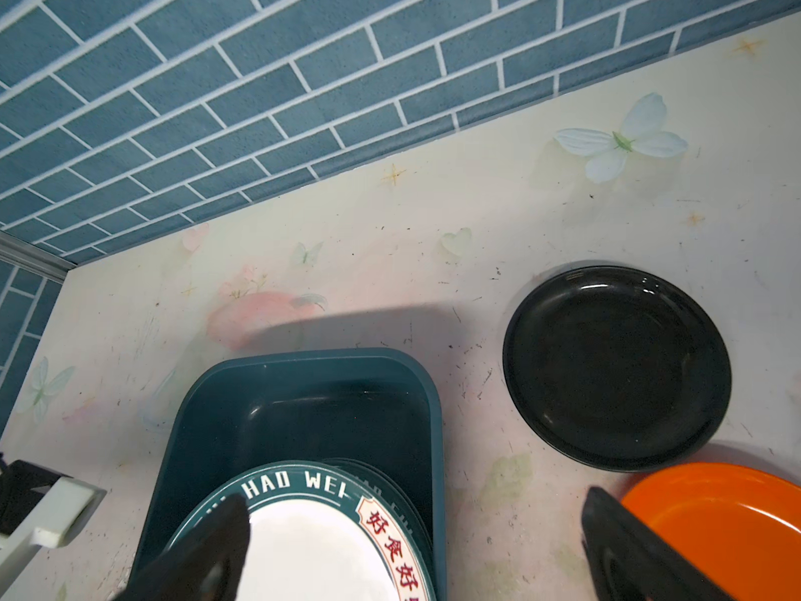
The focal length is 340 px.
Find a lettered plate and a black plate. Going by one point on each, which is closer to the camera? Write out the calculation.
Lettered plate: pixel (333, 547), depth ≈ 24.0 cm
Black plate: pixel (613, 353), depth ≈ 27.4 cm
Compare the depths: 24.0 < 27.4
Closer to the camera: lettered plate
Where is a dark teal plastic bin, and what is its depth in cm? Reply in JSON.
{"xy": [316, 405], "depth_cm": 34.4}
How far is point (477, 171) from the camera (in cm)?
39.4
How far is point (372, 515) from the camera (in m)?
0.224
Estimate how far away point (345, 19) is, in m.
0.345
